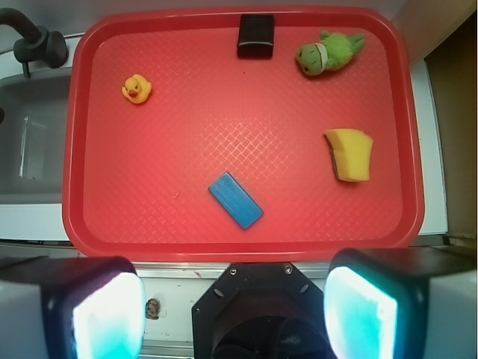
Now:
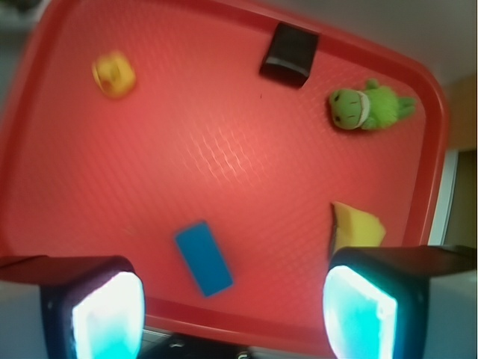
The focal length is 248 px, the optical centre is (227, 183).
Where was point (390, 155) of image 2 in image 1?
[361, 84]
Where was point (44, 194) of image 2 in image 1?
[108, 185]
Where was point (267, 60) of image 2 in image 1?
[239, 44]
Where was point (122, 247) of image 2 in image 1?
[172, 208]
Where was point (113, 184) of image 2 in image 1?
[154, 164]
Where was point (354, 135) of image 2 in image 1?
[326, 78]
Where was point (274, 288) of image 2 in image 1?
[298, 213]
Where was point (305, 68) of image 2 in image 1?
[269, 41]
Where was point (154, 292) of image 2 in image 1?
[205, 237]
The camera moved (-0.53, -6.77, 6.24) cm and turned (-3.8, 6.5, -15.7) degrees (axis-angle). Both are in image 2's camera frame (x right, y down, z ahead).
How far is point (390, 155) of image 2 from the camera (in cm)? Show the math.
Same point in image 1: (361, 84)
Lens distortion: too large to triangulate
Depth by eye ≈ 24.6 cm
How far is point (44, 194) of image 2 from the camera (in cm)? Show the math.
Same point in image 1: (108, 185)
Lens distortion: too large to triangulate
Depth by eye ≈ 20.6 cm
